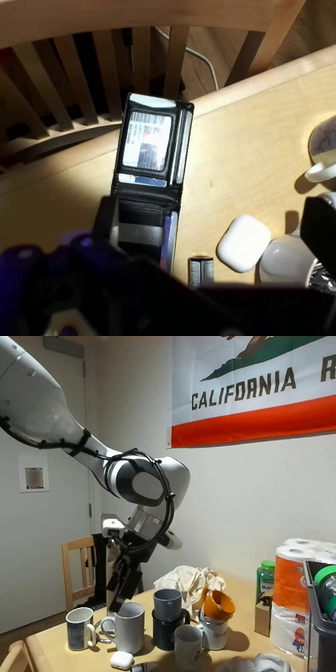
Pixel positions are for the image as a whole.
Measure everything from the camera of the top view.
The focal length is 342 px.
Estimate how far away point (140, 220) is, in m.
0.372
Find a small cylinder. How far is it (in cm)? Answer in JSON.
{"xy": [201, 271], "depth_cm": 37.1}
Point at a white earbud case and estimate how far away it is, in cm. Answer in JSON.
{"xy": [244, 243], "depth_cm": 38.7}
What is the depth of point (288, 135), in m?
0.421
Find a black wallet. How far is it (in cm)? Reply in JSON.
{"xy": [147, 191], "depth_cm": 38.6}
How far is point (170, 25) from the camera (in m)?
0.384
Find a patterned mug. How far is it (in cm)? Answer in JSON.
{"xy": [333, 135], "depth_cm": 36.5}
